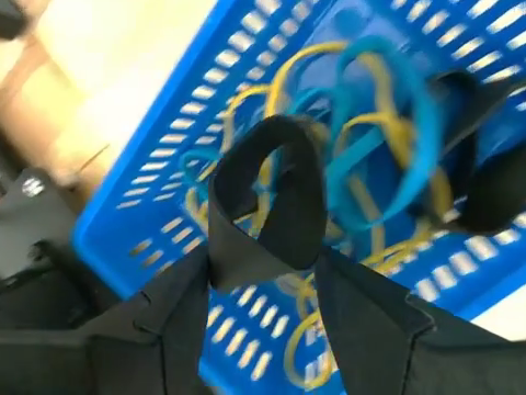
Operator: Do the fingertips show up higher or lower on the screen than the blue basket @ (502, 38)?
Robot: lower
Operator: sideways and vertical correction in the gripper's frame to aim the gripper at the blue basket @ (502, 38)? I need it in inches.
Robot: 2.7 in right, 2.5 in up
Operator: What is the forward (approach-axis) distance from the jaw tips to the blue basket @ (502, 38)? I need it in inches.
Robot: 0.6 in
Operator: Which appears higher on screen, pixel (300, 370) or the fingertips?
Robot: the fingertips
